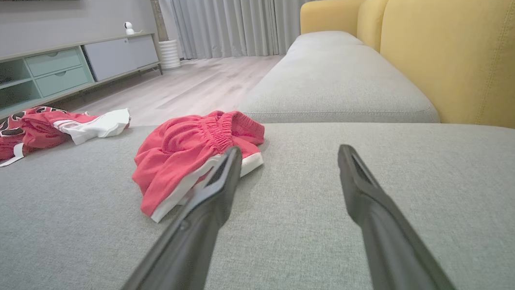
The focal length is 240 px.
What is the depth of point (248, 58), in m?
3.55
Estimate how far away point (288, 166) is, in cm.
31.2
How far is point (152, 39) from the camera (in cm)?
275.4
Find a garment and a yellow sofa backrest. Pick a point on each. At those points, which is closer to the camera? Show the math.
Garment: pixel (183, 148), depth ≈ 26.7 cm
Yellow sofa backrest: pixel (488, 40), depth ≈ 47.9 cm
Compare the depths: 26.7 < 47.9
Answer: garment
